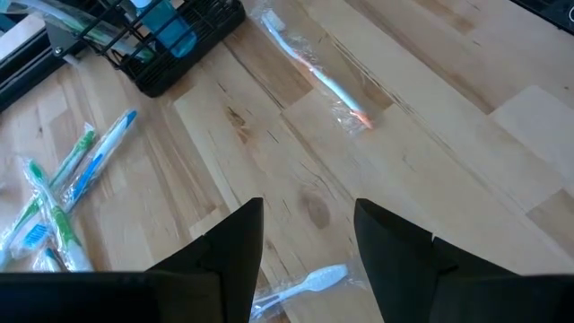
Where would the small teal bottle @ (x=176, y=25) land, top or bottom, once the image is given a quarter-turn counterclockwise?
bottom

Which side edge, right or left, would the small teal bottle @ (x=176, y=25) leave the frame through if it took the longest horizontal path out?
right

